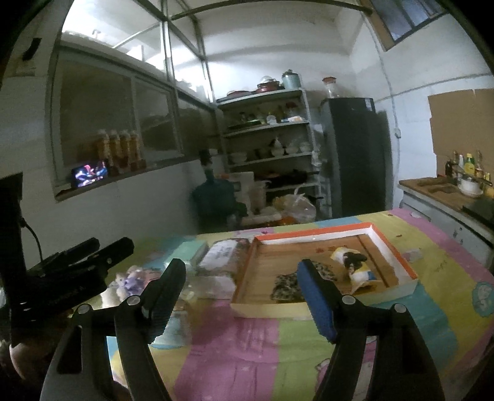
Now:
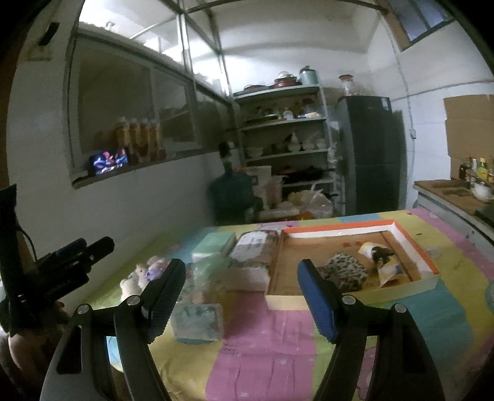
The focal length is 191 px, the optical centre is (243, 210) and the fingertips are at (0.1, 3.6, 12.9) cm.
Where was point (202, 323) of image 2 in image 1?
[169, 329]
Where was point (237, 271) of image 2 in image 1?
[205, 279]
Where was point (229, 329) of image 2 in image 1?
[197, 335]
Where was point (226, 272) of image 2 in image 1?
[194, 281]
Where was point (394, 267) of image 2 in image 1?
[366, 273]
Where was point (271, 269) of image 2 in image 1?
[238, 277]
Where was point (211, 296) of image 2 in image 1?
[180, 304]
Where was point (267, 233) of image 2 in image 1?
[238, 241]
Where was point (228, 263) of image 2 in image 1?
[196, 272]
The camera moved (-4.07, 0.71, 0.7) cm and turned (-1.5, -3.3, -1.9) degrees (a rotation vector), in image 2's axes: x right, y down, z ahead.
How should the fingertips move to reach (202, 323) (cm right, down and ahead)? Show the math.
Match in image 1: (169, 329)
Lens distortion: too large to triangulate
Depth by eye ≈ 21.5 cm
Right of the camera ≈ -5.4 cm
Down from the camera ≈ 14.9 cm
From the fingertips = (right, down, depth) − fingertips = (-5.4, 14.9, 21.5) − (0.1, 3.6, 12.9) = (-5.5, 11.3, 8.6) cm
If I closed now, would that point be between the fingertips? no
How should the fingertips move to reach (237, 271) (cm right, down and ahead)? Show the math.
Match in image 1: (205, 279)
Lens distortion: too large to triangulate
Depth by eye ≈ 29.8 cm
Right of the camera ≈ -0.8 cm
Down from the camera ≈ 9.9 cm
From the fingertips = (right, down, depth) − fingertips = (-0.8, 9.9, 29.8) − (0.1, 3.6, 12.9) = (-0.9, 6.3, 16.9) cm
If I closed now, would that point be between the fingertips? no
